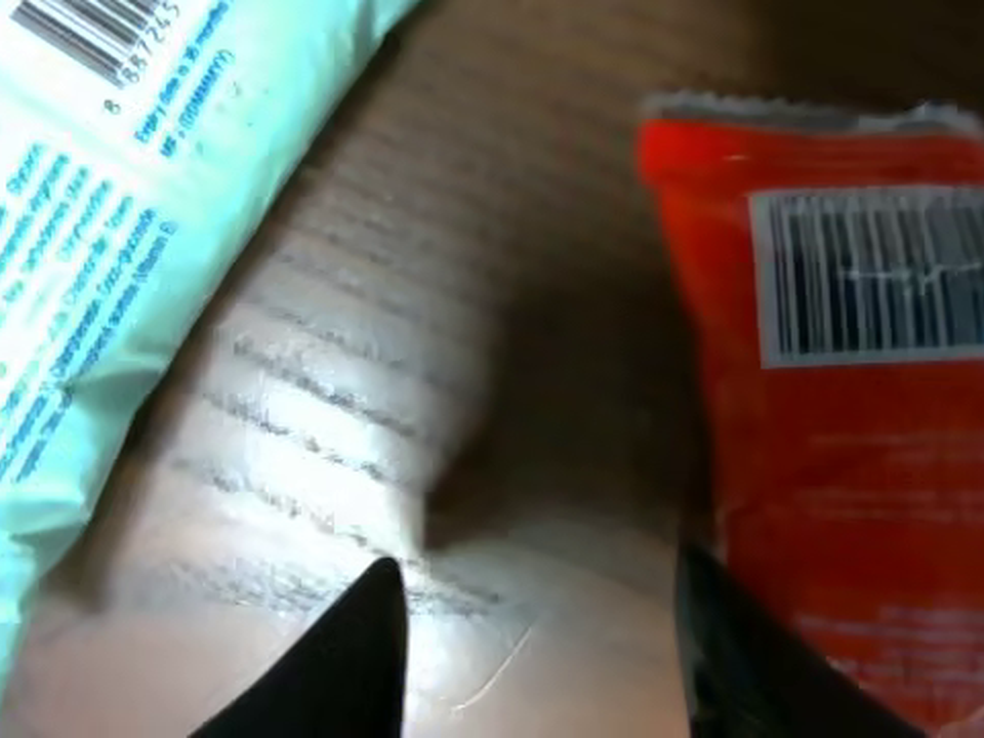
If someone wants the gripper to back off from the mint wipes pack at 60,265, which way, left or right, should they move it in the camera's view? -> right
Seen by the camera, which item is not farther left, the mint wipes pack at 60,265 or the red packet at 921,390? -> the red packet
